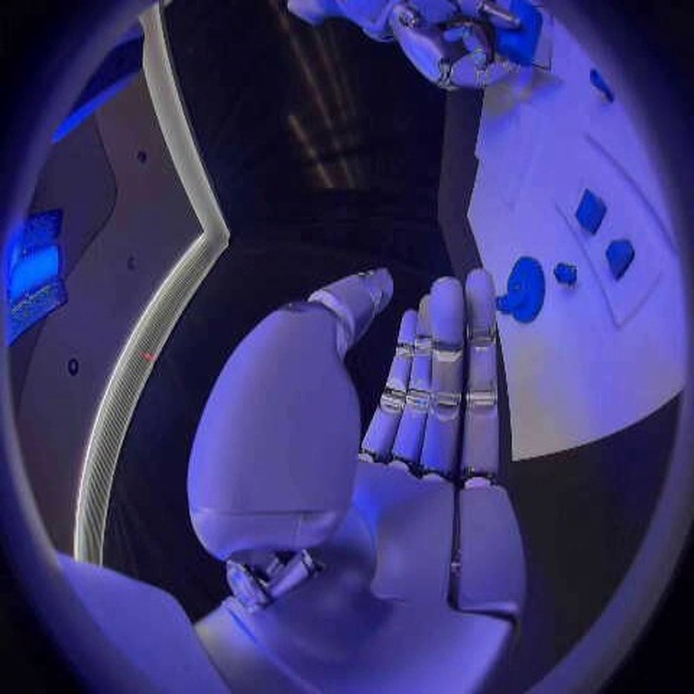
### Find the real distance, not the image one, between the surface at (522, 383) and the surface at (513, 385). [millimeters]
20

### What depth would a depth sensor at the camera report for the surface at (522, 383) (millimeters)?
176

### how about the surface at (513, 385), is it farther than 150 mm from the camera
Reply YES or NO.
YES

